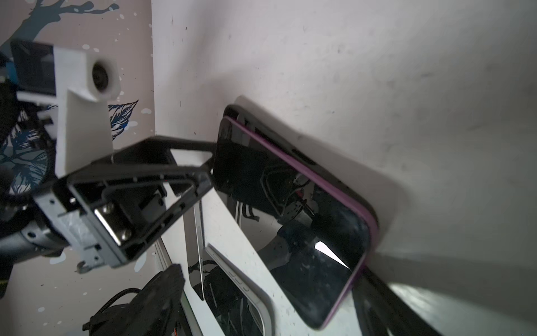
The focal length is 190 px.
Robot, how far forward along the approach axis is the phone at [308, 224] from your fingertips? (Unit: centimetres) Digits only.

1.8

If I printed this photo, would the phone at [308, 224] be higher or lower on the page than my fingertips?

Higher.

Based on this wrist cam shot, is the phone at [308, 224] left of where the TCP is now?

No.

